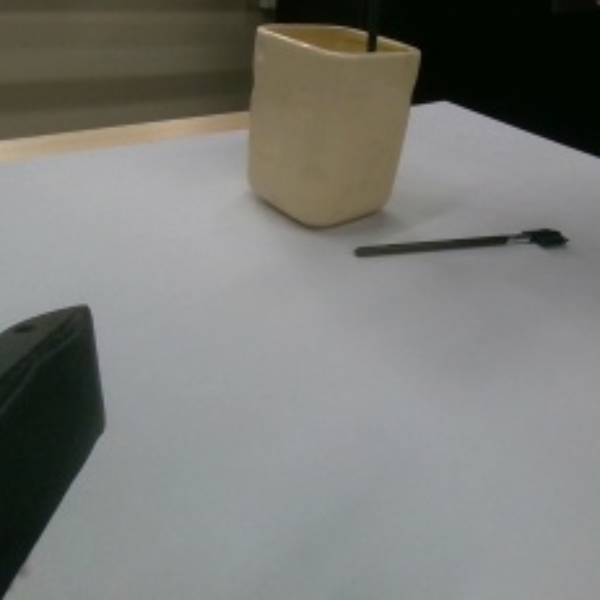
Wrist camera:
Q1. Can I get the width of the cream cup?
[1] 0.04 meters [2] 0.06 meters [3] 0.15 meters [4] 0.10 meters
A1. 4

